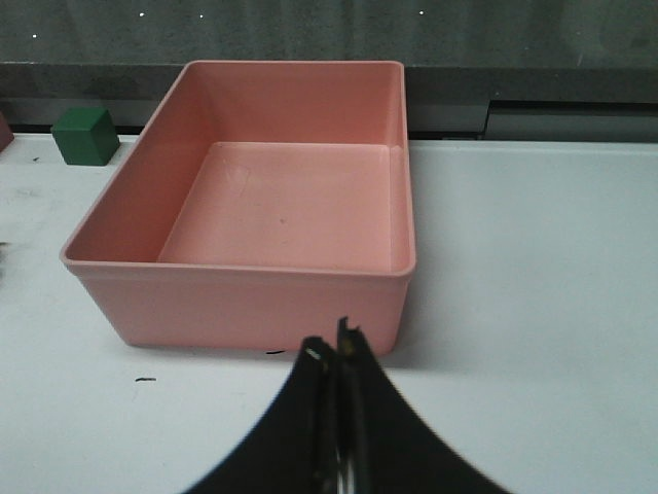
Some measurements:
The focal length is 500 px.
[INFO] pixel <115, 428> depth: 364 millimeters.
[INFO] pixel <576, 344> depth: 403 millimeters.
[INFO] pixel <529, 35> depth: 616 millimeters.
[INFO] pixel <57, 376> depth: 398 millimeters.
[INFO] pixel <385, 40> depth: 622 millimeters.
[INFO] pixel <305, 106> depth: 593 millimeters.
